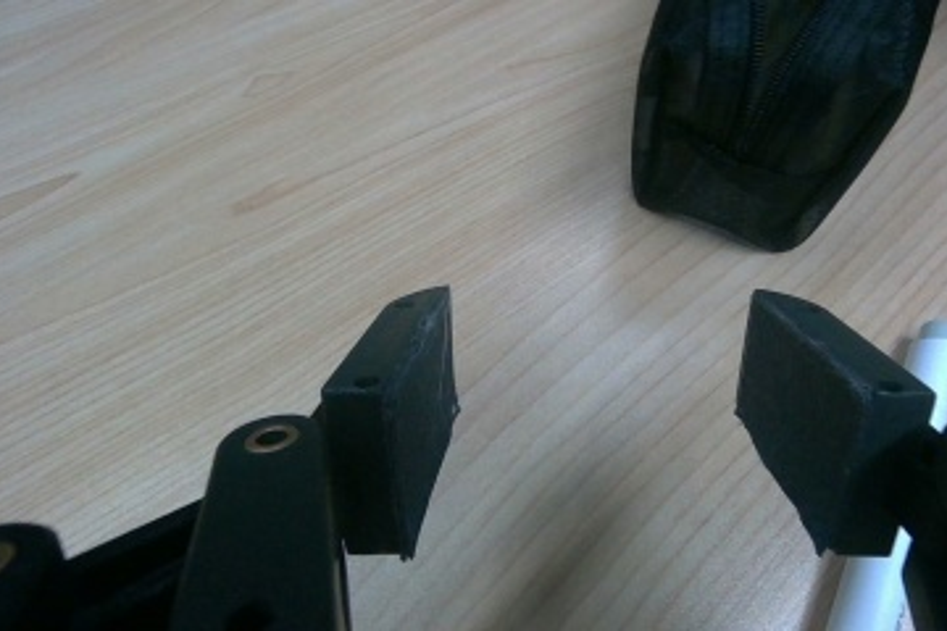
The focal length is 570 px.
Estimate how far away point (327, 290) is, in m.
0.172
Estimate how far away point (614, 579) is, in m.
0.129
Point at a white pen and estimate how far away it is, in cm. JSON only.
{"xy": [935, 340], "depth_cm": 15.0}
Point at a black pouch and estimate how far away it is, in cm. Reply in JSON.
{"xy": [777, 77], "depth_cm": 13.9}
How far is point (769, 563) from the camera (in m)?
0.131
